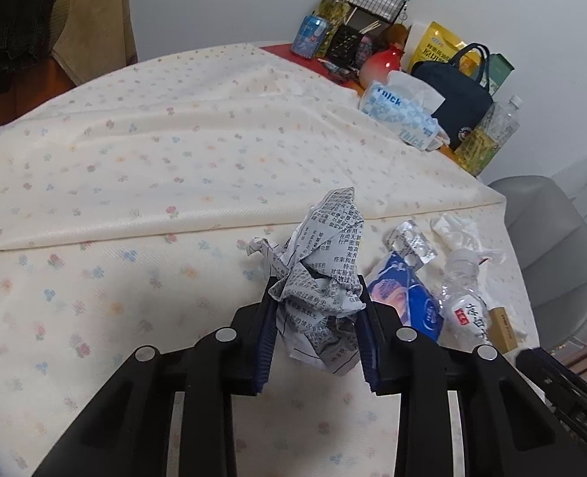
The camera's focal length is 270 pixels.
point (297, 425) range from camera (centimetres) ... 12.0
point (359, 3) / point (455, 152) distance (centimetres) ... 53.4
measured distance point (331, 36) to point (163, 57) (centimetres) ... 53.4
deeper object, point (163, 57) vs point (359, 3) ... point (359, 3)
